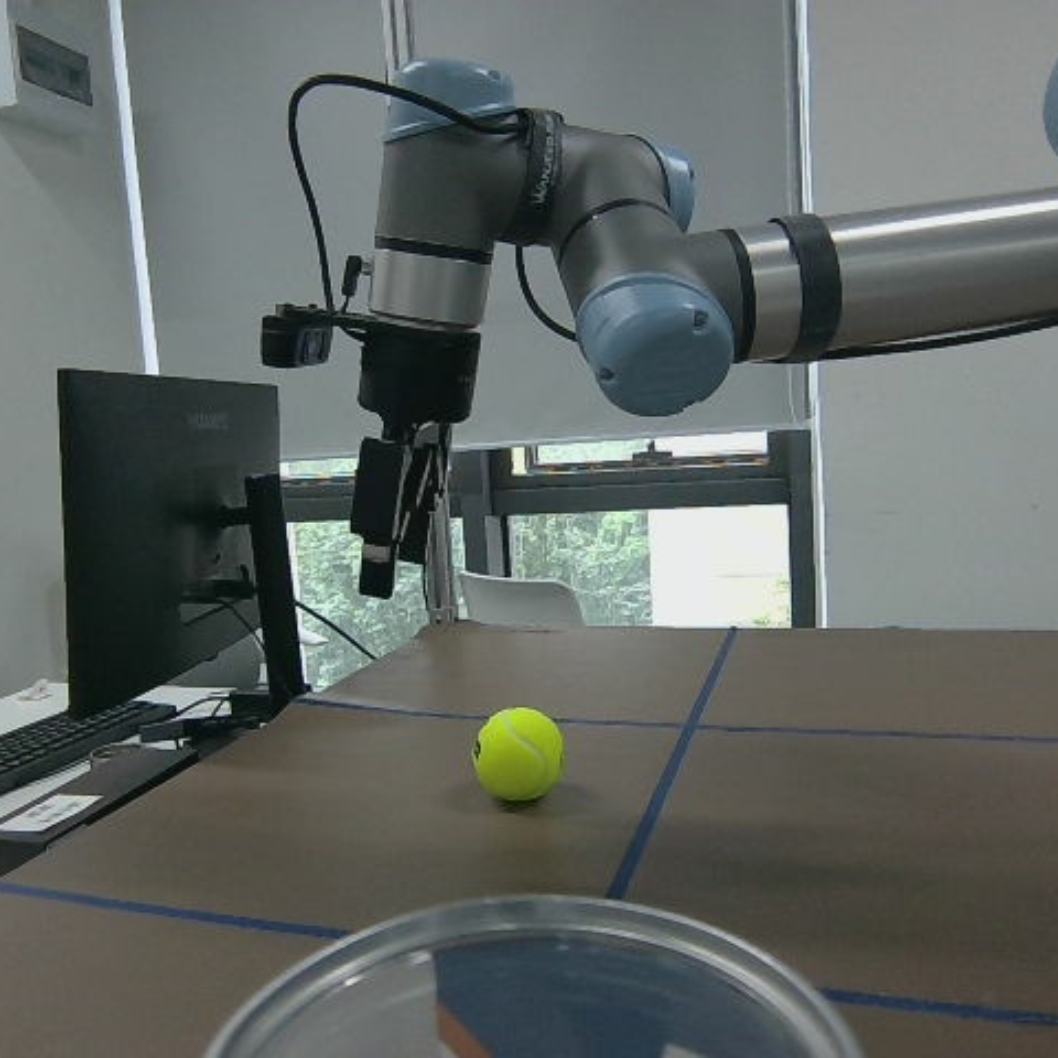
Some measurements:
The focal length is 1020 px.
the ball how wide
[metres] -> 0.066
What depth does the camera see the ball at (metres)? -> 0.730
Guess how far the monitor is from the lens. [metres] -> 1.085
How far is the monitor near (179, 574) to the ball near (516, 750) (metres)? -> 0.507
